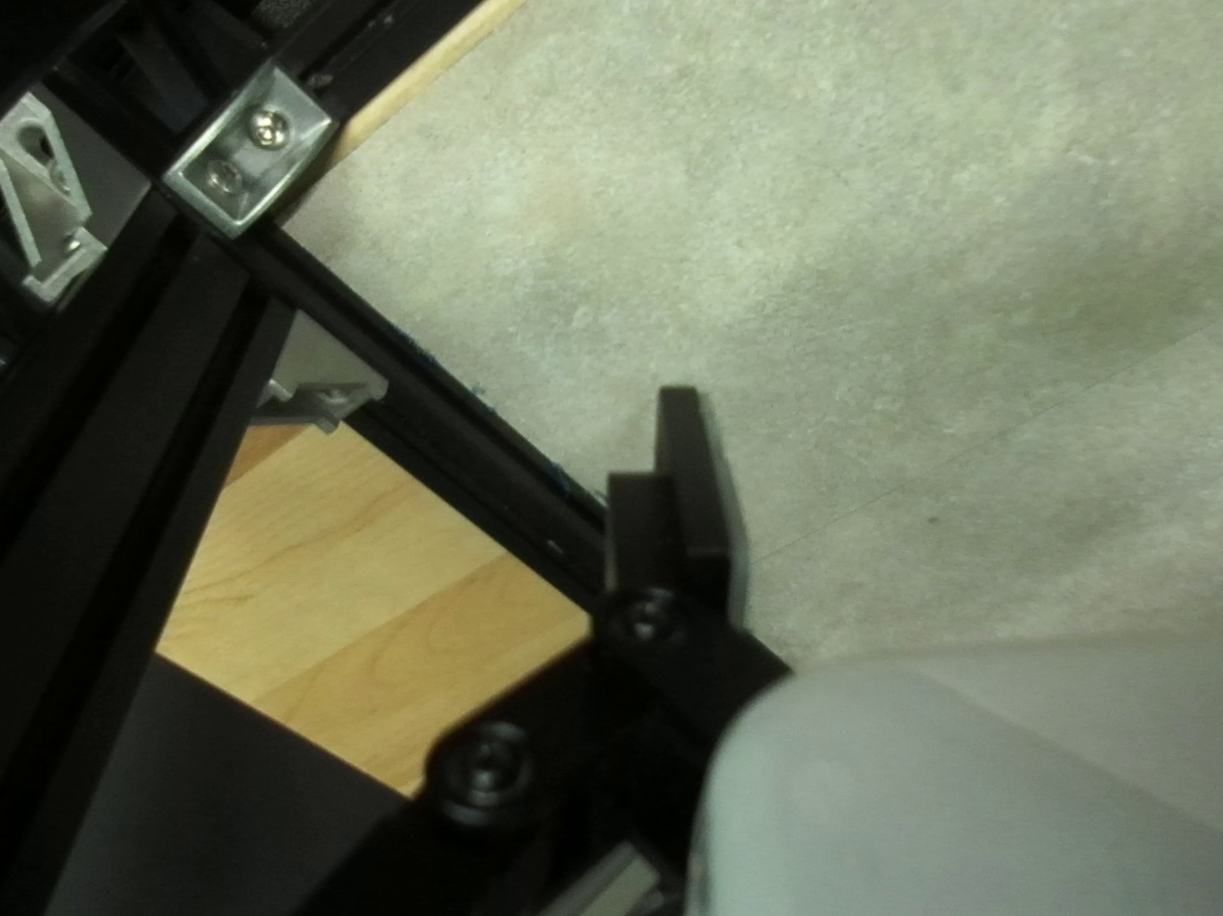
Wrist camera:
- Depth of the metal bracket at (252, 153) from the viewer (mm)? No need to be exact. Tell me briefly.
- The distance between the lens and the metal bracket at (252, 153) is 230 mm.
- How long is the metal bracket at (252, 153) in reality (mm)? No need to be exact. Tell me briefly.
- The actual length of the metal bracket at (252, 153) is close to 34 mm.
